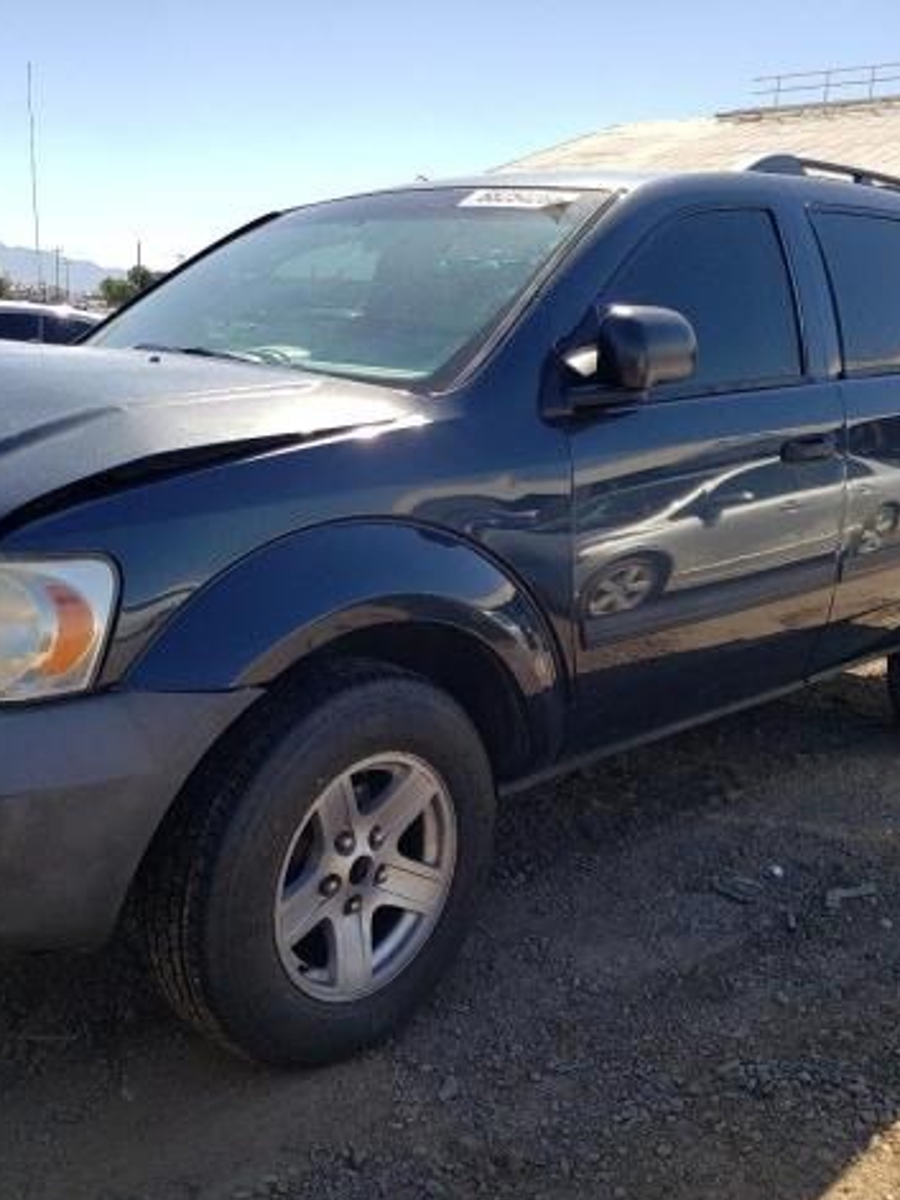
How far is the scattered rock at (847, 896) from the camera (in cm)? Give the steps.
Edges: (824, 902), (876, 886)
Actual size ≈ 15.1 cm
Size in the image = √((876 - 824)² + (902 - 886)²) = 54 px
Focal length ≈ 1300 px
Depth = focal length × actual size / size in the image = 1300 × 15.1 / 54 = 363.5 cm
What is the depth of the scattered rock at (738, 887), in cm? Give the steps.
Edges: (711, 881), (759, 897)
Actual size ≈ 14.0 cm
Size in the image = √((759 - 711)² + (897 - 881)²) = 51 px
Depth = focal length × actual size / size in the image = 1300 × 14.0 / 51 = 356.9 cm
